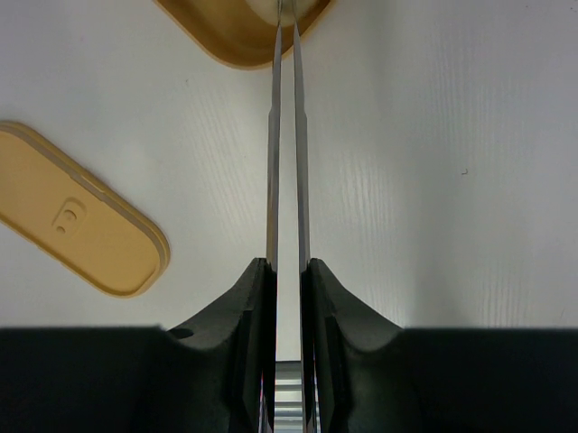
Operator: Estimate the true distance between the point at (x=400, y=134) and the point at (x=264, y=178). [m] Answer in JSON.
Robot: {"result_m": 0.106}
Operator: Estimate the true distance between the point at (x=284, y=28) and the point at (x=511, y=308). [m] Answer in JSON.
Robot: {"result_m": 0.290}
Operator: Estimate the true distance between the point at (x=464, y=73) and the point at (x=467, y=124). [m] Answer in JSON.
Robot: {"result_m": 0.033}
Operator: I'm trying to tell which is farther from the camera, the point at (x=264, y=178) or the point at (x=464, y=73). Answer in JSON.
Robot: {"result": "point at (x=264, y=178)"}
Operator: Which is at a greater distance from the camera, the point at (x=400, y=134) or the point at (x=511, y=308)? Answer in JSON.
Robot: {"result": "point at (x=511, y=308)"}
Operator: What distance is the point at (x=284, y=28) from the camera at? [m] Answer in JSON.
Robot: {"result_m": 0.222}
